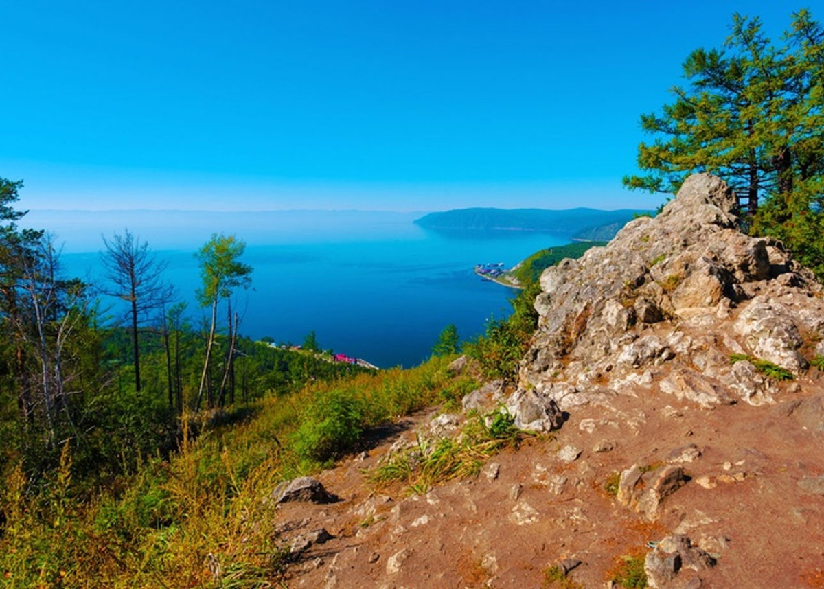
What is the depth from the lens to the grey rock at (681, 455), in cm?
396.3
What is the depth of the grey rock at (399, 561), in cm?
365.6
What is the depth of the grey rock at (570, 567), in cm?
310.0
